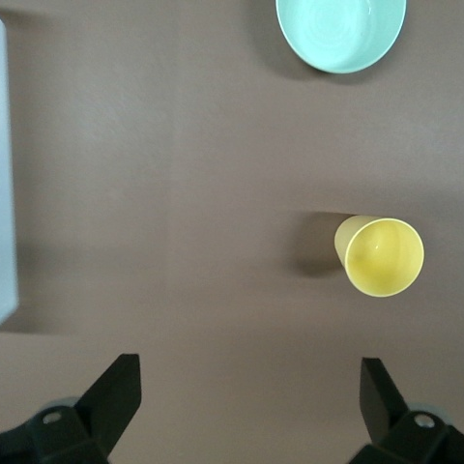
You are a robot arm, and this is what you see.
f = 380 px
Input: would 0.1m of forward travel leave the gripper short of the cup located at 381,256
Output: yes
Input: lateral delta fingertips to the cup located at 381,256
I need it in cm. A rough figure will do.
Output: right: 13cm
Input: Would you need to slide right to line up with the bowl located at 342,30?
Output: yes
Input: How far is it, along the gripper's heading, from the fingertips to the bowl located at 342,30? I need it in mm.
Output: 241mm
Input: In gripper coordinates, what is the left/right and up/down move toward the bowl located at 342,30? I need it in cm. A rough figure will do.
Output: right: 8cm, then up: 25cm
